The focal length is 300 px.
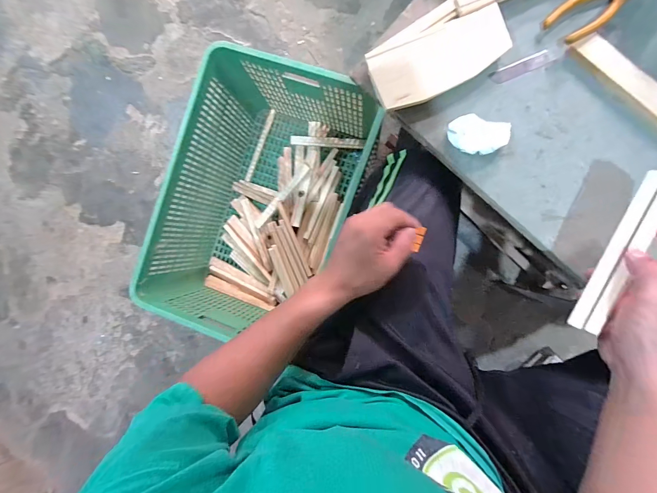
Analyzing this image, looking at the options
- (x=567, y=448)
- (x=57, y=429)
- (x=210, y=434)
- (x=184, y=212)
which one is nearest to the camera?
(x=210, y=434)

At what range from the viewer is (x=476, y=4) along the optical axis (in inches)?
15.91

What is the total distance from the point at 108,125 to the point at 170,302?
2.199ft

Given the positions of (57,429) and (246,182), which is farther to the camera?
(57,429)

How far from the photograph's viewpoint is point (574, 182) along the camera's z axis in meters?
0.415

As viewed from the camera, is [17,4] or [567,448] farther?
[17,4]

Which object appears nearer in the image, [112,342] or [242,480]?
[242,480]

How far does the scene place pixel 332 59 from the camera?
916 millimetres

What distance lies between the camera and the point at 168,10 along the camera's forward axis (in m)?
0.975

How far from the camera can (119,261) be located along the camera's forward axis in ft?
3.181

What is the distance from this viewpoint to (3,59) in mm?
1084

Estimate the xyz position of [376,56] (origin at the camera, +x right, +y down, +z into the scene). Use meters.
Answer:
(0.067, -0.263, 0.418)

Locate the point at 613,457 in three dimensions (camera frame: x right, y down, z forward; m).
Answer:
(0.284, 0.210, 0.300)

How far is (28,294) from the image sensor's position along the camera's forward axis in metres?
1.043

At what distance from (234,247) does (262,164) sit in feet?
0.886

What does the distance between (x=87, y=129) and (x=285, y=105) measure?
26.99 inches

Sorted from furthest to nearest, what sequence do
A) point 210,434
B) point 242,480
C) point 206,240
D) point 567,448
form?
point 206,240, point 567,448, point 210,434, point 242,480

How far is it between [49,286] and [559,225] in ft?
4.619

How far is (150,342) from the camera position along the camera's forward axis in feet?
3.347

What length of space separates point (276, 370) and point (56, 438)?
1.313 meters

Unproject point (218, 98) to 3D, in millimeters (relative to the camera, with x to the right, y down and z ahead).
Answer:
(-263, -353, 717)

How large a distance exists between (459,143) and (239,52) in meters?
0.518

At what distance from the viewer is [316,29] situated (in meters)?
0.940
